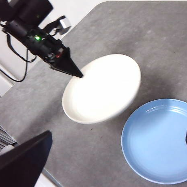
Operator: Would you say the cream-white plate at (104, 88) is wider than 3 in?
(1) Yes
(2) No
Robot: 1
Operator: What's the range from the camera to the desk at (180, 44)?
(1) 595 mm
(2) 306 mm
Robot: 1
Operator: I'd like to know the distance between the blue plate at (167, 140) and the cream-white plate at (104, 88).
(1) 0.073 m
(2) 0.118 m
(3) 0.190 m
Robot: 3
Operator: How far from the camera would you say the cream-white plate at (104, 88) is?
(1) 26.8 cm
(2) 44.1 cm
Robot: 2
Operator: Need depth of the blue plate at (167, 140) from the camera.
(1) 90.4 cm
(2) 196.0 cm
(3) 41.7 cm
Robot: 3
